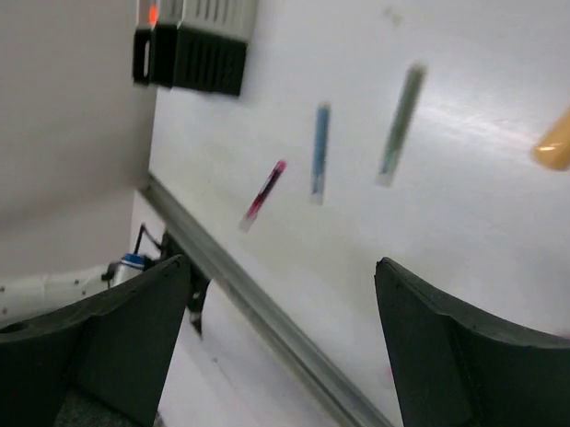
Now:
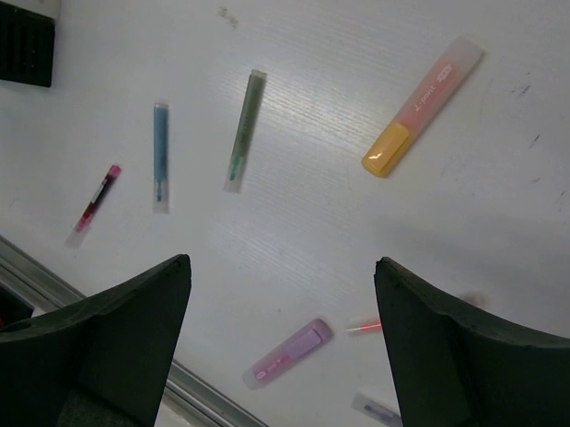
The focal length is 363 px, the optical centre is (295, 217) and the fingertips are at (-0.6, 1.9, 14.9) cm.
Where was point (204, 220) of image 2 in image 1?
[354, 212]
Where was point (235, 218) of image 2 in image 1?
[384, 212]
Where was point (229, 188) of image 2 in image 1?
[380, 181]
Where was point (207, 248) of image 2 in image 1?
[354, 239]
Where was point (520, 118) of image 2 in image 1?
out of view
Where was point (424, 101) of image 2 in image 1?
out of view
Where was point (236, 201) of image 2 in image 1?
[387, 194]
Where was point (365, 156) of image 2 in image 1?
[534, 147]
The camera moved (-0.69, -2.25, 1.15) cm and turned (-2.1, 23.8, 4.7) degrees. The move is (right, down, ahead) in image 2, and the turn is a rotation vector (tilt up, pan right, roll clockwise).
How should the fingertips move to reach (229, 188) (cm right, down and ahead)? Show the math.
Match in image 1: (380, 181)
Lens distortion: small
Without the rotation = (380, 181) rotated by (2.1, -23.8, -4.7) degrees = (223, 167)
Shift in y = 167 - 188 = -21 px
Pixels from centre = 167 - 217 = -50 px
Depth = (focal length * move down - pixels from centre * move ahead) / shift = (363 * (-2.25) - (-50) * 1.15) / (-21) = (-816.75 - (-57.5)) / (-21) = -759.25 / (-21) = 36.2 cm
Right of the camera = (x - centre x) * depth / focal length = (229 - 295) * 36.2 / 363 = -6.6 cm
Down from the camera = (y - centre y) * depth / focal length = (188 - 217) * 36.2 / 363 = -2.9 cm
From the fingertips = (right, down, depth) - fingertips = (-6.6, -2.9, 36.2) - (-0.6, 1.9, 14.9) = (-6.0, -4.8, 21.3) cm
Would the fingertips close on that exact spot? no
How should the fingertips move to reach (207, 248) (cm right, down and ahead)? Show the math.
Match in image 1: (354, 239)
Lens distortion: small
Without the rotation = (354, 239) rotated by (2.1, -23.8, -4.7) degrees = (202, 227)
Shift in y = 227 - 248 = -21 px
Pixels from centre = 227 - 217 = 10 px
Depth = (focal length * move down - pixels from centre * move ahead) / shift = (363 * (-2.25) - 10 * 1.15) / (-21) = (-816.75 - 11.5) / (-21) = -828.25 / (-21) = 39.4 cm
Right of the camera = (x - centre x) * depth / focal length = (207 - 295) * 39.4 / 363 = -9.6 cm
Down from the camera = (y - centre y) * depth / focal length = (248 - 217) * 39.4 / 363 = 3.4 cm
From the fingertips = (right, down, depth) - fingertips = (-9.6, 3.4, 39.4) - (-0.6, 1.9, 14.9) = (-9.0, 1.5, 24.5) cm
Would the fingertips close on that exact spot? no
